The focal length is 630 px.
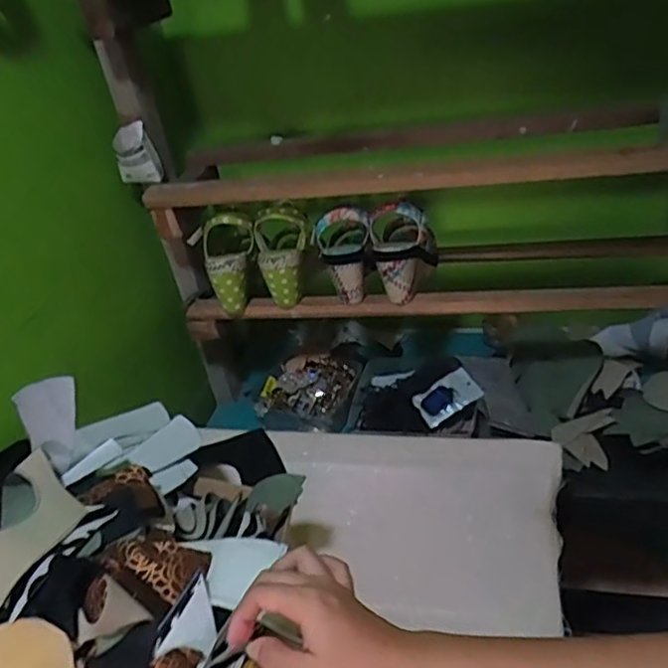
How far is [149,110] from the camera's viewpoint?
3.076 ft

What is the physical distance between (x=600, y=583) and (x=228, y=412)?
766 mm

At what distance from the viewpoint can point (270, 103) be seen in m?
1.188

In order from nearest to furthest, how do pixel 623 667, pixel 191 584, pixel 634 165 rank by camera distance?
pixel 623 667 → pixel 191 584 → pixel 634 165

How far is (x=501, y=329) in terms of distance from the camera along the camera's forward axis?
3.913ft

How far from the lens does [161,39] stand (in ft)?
3.620

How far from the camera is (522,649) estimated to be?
388 mm

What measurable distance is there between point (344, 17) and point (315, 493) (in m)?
0.777

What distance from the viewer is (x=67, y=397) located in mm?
608

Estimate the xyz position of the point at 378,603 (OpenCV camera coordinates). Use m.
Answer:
(0.047, 0.286, 0.669)

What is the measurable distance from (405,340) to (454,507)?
0.585 metres

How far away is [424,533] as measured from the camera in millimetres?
704

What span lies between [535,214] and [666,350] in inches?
12.84

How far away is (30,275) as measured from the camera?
31.23 inches

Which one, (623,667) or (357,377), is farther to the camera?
(357,377)

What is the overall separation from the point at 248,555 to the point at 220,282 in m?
0.489

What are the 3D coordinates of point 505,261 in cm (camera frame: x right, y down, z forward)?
(28.3, -11.9, 104.1)

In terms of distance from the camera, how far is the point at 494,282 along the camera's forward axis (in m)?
1.095

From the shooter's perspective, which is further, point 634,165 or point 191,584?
point 634,165

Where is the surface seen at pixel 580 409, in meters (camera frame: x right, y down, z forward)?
(0.395, 0.120, 1.011)

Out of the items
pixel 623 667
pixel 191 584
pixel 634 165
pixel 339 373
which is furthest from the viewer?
pixel 339 373

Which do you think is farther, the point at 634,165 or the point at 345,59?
the point at 345,59

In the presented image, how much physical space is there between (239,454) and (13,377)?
29.3 centimetres
